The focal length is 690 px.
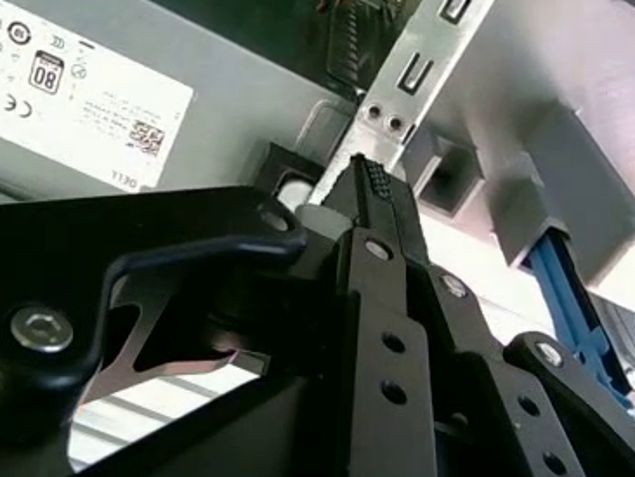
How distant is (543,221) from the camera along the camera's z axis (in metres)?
0.352

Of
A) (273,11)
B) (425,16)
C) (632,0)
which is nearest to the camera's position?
(425,16)

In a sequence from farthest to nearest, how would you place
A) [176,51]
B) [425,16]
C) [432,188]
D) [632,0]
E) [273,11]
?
[432,188]
[632,0]
[273,11]
[176,51]
[425,16]

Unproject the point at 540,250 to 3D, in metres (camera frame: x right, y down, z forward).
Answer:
(0.117, 0.006, 0.358)

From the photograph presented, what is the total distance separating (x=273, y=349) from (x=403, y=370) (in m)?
0.028

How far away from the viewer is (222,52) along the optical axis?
0.658 ft

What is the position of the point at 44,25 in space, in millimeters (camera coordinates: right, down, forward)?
(-79, -62, 198)

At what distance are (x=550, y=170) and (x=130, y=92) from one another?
0.213 m

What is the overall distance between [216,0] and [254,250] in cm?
14.1

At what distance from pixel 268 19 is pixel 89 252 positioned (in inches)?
6.45

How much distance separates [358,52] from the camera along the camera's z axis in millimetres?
246

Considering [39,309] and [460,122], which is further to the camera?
[460,122]

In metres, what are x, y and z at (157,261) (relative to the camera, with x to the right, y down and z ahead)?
(-0.022, 0.003, 0.094)

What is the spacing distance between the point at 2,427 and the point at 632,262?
22.7 cm

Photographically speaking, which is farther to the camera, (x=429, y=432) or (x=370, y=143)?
(x=370, y=143)

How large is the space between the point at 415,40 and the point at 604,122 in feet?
0.722

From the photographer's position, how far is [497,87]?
1.174 ft

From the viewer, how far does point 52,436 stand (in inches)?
2.95

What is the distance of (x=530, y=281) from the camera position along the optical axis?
426 millimetres

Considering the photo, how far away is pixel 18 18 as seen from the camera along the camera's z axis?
0.198 m

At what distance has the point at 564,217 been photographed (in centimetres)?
29.8

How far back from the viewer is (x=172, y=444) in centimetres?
7.2

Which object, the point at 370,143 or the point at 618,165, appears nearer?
the point at 370,143
